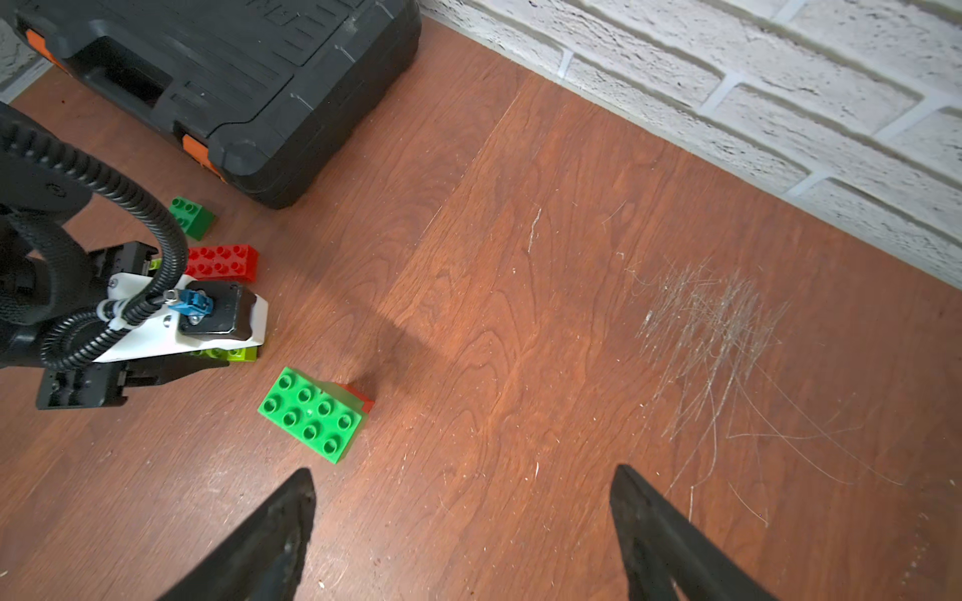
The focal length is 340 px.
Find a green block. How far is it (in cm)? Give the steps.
Position in the image: (322, 420)
Edges: (274, 384), (353, 436)
Size in the image = sqrt((353 - 274)^2 + (436 - 384)^2) = 95 px
Real size: about 6.3 cm
Depth = focal length * real size / size in the image = 340 * 6.3 / 95 = 22.5 cm
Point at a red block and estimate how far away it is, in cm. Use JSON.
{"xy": [212, 261], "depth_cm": 33.3}
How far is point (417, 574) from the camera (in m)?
0.283
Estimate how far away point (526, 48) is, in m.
0.421
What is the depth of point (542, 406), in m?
0.321
